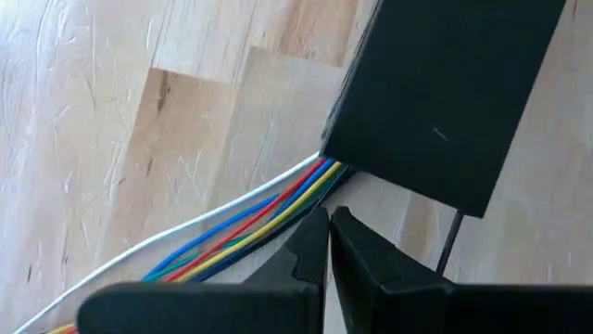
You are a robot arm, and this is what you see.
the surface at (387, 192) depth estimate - 13.7 centimetres
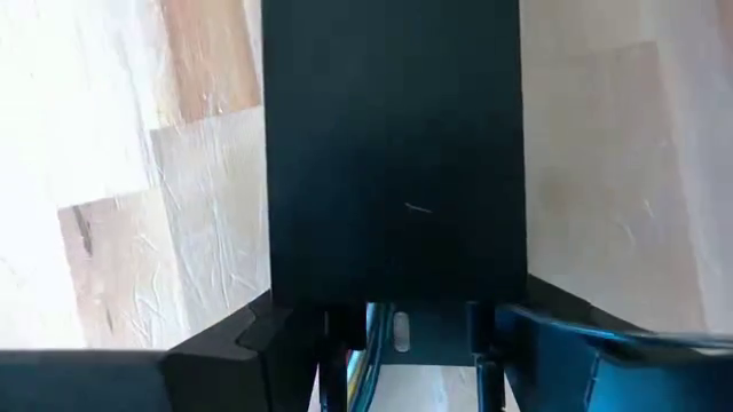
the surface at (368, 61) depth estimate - 7.6 centimetres
